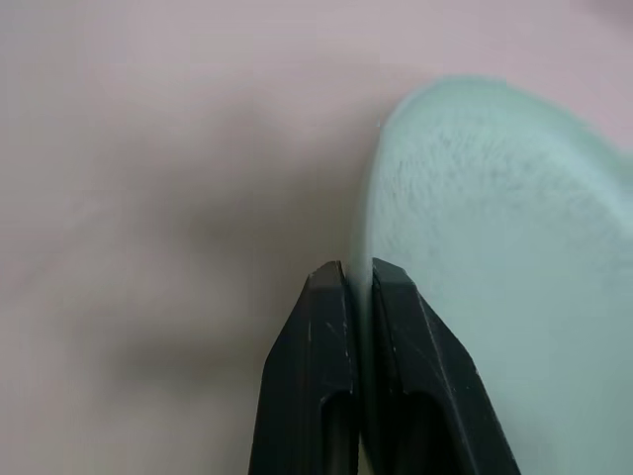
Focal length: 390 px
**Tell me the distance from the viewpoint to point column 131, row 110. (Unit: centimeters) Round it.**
13

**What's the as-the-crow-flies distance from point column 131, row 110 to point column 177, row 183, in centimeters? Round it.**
3

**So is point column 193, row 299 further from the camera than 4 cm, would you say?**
yes

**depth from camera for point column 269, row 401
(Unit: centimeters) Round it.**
6

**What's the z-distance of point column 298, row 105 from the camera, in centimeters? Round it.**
16

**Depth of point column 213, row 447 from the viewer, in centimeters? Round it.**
9

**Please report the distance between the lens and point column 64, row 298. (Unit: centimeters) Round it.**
10

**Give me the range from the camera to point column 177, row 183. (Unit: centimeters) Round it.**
13

